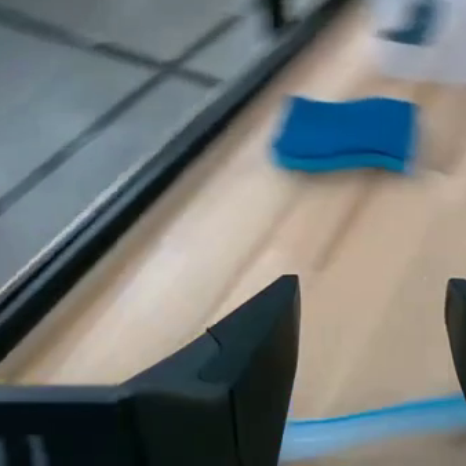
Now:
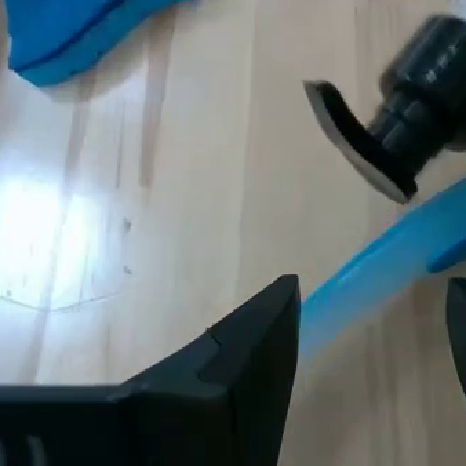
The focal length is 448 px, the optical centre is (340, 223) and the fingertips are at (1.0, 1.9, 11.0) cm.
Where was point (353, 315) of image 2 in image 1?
[404, 433]
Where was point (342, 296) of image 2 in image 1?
[397, 420]
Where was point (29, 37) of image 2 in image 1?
[292, 137]
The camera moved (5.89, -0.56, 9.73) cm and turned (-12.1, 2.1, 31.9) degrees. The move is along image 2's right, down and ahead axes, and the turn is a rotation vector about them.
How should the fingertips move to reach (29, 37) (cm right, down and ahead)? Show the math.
Same point in image 1: (292, 137)
Lens distortion: small
With the camera's turn undone = (292, 137) rotated by (12.1, -2.1, -31.9) degrees = (205, 84)
Disparity in x = 205 - 29 = 176 px
Pixels from centre = 205 - 340 = -135 px
Depth = (focal length · move right - pixels from centre · move ahead) / disparity = (448 · 5.89 - (-135) · 9.73) / 176 = (2638.72 - (-1313.55)) / 176 = 3952.27 / 176 = 22.5 cm
Right of the camera ≈ -15.9 cm
Down from the camera ≈ -9.4 cm
From the fingertips = (right, down, depth) - fingertips = (-15.9, -9.4, 22.5) - (1.0, 1.9, 11.0) = (-16.9, -11.3, 11.5) cm
Between the fingers? no
